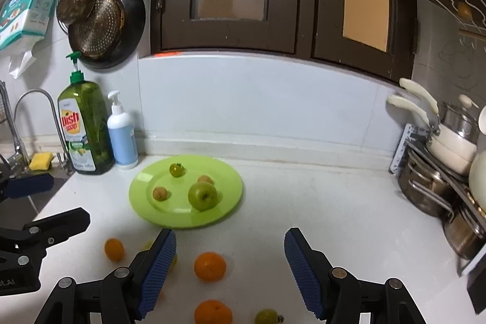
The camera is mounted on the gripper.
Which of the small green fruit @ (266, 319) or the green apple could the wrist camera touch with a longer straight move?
the green apple
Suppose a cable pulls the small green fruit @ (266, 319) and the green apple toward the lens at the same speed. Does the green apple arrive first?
no
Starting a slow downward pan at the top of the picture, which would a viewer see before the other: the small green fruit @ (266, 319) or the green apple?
the green apple
